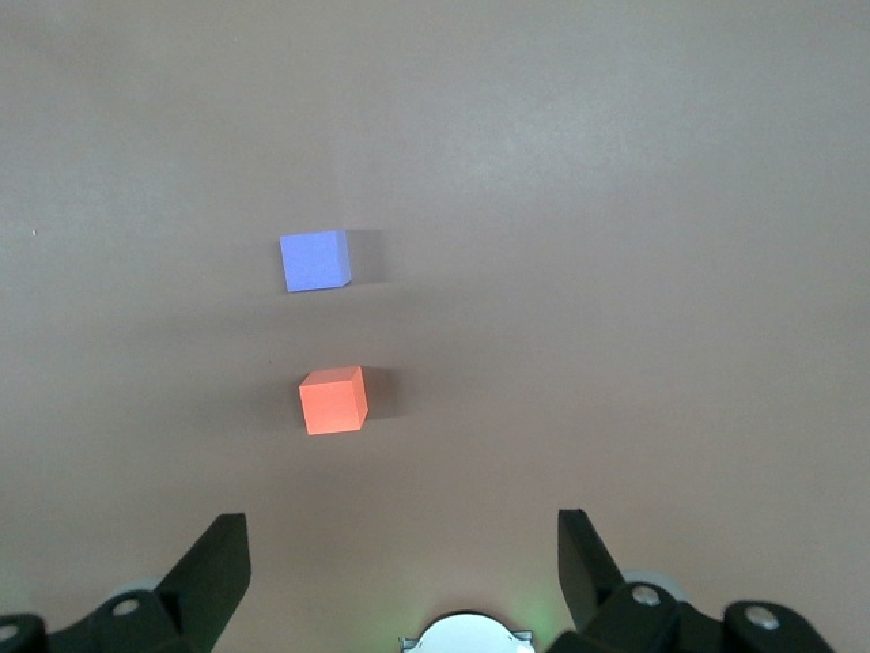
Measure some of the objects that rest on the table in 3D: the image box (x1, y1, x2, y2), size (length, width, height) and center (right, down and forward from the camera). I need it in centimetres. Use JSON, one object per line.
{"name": "orange cube", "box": [299, 366, 368, 435], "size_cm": [6.8, 6.7, 5.9], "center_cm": [-11.4, 8.2, 62.4]}

